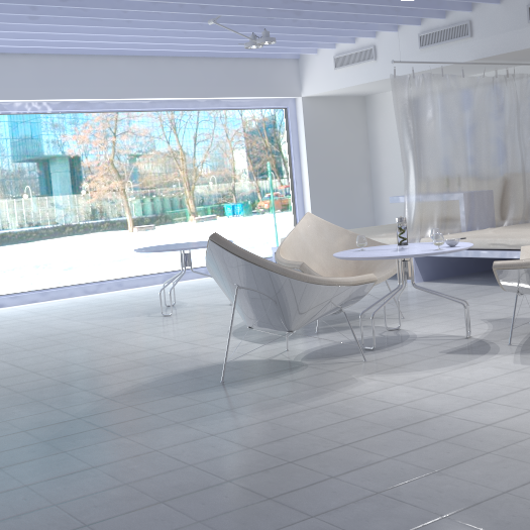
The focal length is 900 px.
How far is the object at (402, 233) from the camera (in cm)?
529.8
